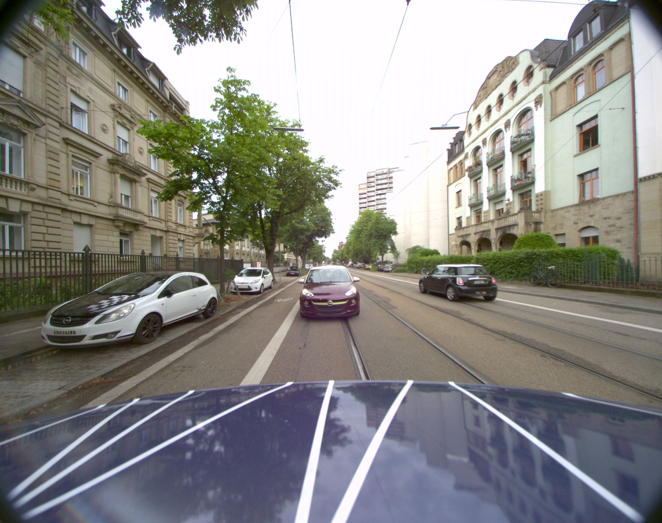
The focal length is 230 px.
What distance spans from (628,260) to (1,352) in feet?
72.4

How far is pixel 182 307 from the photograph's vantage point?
5969mm

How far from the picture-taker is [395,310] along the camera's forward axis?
770 cm

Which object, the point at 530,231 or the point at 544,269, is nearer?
the point at 544,269

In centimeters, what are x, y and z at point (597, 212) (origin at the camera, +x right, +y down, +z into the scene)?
(1712, -311, 1488)

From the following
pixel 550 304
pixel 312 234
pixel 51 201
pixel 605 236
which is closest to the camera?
pixel 550 304

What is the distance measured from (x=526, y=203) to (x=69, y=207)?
33146 mm

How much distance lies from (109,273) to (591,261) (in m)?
27.7

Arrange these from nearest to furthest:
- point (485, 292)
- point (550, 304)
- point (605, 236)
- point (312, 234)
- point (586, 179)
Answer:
point (485, 292)
point (550, 304)
point (605, 236)
point (586, 179)
point (312, 234)

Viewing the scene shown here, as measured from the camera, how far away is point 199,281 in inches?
278

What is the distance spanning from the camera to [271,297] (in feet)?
40.1

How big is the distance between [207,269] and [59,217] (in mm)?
7694

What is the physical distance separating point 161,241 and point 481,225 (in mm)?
30096

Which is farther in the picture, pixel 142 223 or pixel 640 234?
pixel 142 223

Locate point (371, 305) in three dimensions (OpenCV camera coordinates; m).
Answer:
(1.56, 1.67, 8.89)

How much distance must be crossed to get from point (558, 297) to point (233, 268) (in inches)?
864

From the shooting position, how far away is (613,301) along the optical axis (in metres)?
8.31

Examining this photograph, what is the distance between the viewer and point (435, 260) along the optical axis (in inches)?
958

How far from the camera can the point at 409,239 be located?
174ft

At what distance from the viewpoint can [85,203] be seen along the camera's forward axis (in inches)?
558

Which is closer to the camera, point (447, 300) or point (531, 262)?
point (447, 300)

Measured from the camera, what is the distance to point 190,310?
6.34m

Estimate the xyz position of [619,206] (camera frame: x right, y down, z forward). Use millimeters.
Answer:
(17162, -3237, 13778)
